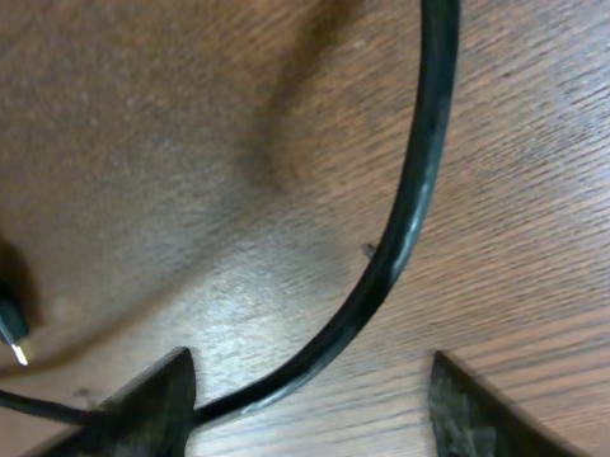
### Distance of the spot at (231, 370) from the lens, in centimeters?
14.9 cm

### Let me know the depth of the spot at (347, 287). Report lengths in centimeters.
11.9 cm

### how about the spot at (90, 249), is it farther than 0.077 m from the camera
Yes

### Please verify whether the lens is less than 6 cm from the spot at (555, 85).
No

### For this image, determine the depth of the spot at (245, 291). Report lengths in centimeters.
12.4 cm

